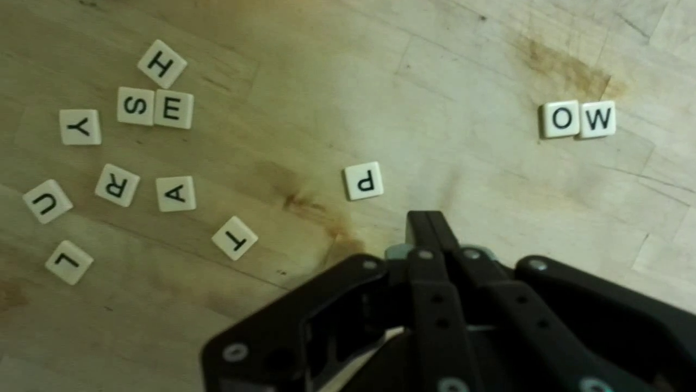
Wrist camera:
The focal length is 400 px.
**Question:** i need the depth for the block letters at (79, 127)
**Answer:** It's about 21.2 centimetres away.

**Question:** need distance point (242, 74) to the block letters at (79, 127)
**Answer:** My estimate is 9.1 centimetres.

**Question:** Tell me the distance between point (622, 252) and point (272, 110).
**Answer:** Around 21.5 centimetres, point to point.

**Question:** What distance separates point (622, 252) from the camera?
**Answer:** Close to 23.0 centimetres.

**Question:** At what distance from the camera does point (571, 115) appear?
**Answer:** I'd estimate 21.9 centimetres.

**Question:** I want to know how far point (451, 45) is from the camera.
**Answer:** Maybe 21.5 centimetres.

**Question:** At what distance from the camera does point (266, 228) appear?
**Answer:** It's roughly 22.5 centimetres from the lens.

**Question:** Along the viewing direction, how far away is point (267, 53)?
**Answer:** It's roughly 21.4 centimetres from the lens.

